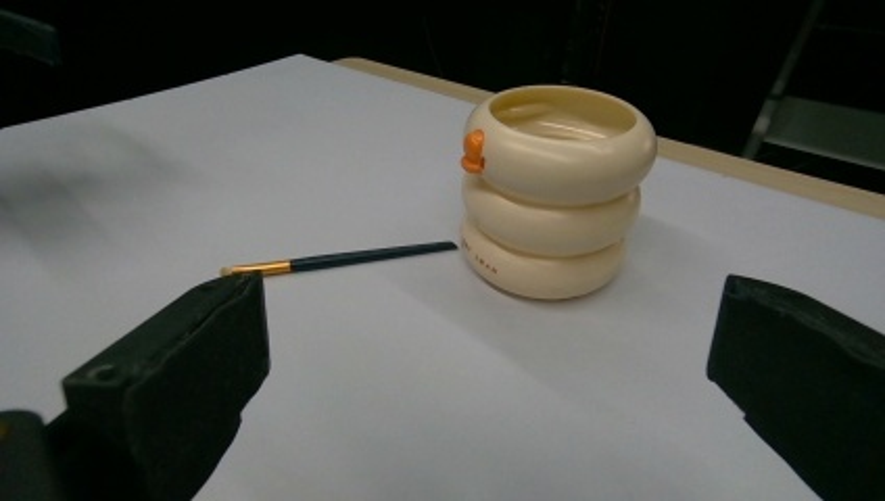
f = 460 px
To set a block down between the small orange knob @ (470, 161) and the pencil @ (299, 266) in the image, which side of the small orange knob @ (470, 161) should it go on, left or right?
Left
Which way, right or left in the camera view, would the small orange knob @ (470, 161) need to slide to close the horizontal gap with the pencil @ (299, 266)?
Left
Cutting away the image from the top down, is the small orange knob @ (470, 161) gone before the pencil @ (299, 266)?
Yes
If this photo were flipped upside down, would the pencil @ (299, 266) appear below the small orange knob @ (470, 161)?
No
